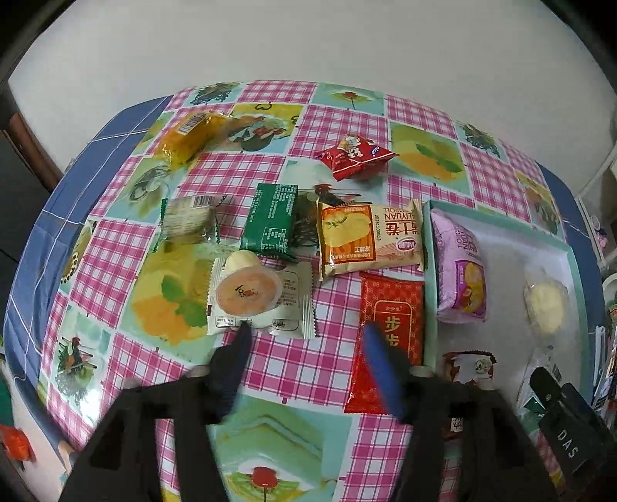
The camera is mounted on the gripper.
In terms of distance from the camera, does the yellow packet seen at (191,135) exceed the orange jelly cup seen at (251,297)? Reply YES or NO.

YES.

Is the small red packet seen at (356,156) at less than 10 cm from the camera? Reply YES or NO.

NO.

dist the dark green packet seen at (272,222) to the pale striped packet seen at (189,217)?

Approx. 8.5 cm.

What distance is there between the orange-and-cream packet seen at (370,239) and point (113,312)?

Approx. 26.4 cm.

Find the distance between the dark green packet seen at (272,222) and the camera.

Approx. 19.5 cm.

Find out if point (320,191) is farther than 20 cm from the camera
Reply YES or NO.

YES.

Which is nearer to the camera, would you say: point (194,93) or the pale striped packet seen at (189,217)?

The pale striped packet seen at (189,217).

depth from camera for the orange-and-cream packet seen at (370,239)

Approx. 18.2 cm.

